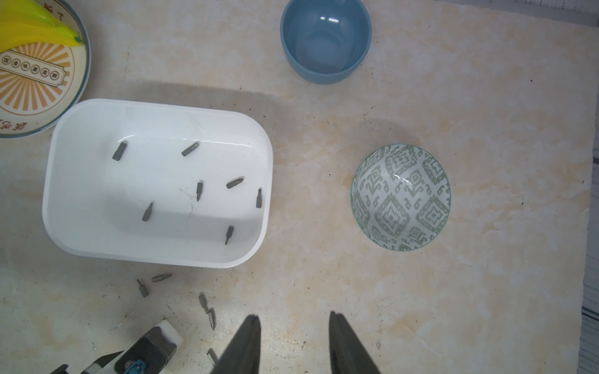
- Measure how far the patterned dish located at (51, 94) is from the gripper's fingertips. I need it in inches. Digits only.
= 17
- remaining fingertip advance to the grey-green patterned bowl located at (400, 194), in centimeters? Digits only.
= 20
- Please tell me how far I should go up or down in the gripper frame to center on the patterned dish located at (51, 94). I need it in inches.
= 3 up
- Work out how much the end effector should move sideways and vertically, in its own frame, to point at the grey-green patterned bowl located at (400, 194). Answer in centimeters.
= 14 right / 4 down
